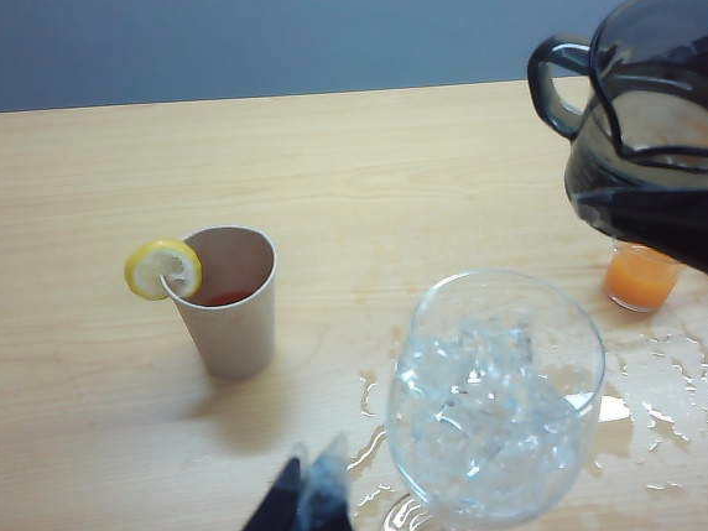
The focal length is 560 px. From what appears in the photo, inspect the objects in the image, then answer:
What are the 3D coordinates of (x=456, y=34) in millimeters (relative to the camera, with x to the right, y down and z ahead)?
(126, -286, 690)

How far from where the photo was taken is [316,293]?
46.9 cm

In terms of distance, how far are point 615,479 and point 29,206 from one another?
547 millimetres

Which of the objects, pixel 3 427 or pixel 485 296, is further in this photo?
pixel 485 296

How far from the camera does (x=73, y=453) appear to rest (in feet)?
1.211

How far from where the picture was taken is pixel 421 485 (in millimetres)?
355

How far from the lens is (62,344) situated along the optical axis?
0.430 metres

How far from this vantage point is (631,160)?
16.7cm

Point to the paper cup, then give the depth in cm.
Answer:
[233, 306], 33.7 cm

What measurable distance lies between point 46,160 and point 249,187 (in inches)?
8.76

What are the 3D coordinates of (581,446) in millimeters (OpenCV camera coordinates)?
(150, 120, 374)

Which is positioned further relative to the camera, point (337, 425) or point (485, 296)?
point (485, 296)

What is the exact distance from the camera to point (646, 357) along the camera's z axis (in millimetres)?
425

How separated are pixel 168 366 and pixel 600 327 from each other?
33.4 cm

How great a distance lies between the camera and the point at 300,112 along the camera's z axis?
0.675m

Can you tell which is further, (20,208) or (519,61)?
(519,61)

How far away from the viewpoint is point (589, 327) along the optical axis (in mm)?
446

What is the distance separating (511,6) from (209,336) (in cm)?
55.4
